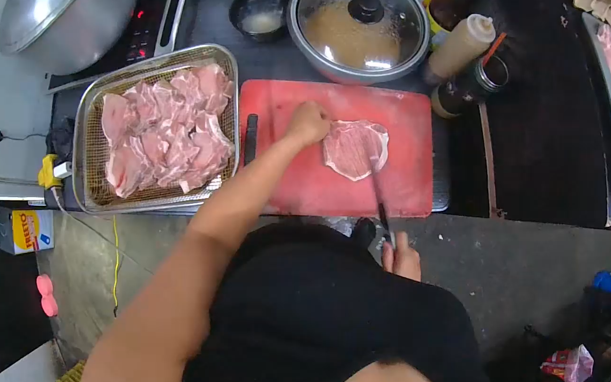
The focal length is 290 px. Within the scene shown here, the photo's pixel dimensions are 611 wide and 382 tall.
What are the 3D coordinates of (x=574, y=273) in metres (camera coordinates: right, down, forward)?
(1.805, 0.592, 1.273)

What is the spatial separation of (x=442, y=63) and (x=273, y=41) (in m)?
0.359

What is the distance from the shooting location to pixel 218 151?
17.83 inches

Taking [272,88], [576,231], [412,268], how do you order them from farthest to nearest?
[576,231] > [272,88] > [412,268]

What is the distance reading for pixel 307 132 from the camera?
43.4 cm

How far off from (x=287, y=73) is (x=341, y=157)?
9.38 inches

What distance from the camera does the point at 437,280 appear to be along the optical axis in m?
1.362

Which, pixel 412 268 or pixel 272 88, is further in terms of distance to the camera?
pixel 272 88

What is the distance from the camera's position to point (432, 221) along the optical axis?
1325 mm

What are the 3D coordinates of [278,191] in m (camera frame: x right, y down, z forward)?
(-0.051, 0.001, 0.545)

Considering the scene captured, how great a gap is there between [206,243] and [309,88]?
14.67 inches

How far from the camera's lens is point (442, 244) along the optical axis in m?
1.331

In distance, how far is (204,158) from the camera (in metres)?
0.469

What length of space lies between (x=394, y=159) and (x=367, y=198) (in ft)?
0.307

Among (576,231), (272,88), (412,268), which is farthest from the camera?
(576,231)

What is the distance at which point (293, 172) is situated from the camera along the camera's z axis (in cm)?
55.3

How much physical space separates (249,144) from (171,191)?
0.584 feet

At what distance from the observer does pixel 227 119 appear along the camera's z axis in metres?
0.473

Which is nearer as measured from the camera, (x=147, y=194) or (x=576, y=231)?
(x=147, y=194)

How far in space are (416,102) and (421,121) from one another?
4.2 centimetres

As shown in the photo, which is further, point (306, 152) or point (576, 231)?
point (576, 231)

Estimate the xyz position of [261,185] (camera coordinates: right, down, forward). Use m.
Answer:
(-0.055, -0.007, 0.368)

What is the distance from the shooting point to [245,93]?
21.41 inches
